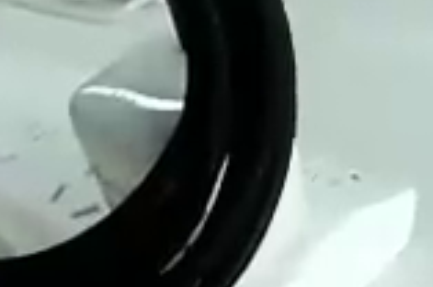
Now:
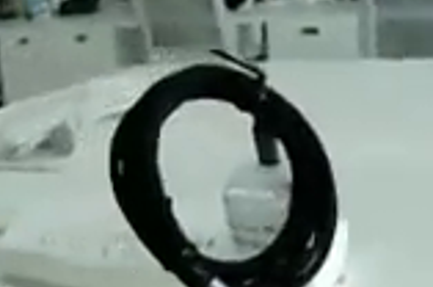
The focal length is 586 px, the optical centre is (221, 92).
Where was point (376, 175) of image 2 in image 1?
out of view
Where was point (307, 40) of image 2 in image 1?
out of view
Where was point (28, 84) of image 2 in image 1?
out of view
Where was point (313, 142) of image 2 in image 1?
out of view
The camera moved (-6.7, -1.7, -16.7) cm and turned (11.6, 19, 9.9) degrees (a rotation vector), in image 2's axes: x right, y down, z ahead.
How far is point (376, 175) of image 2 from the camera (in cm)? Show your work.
Same point in image 1: out of view, so can't triangulate
Depth: about 47.9 cm
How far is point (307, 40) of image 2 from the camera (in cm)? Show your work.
Same point in image 1: out of view, so can't triangulate
Depth: about 247.3 cm
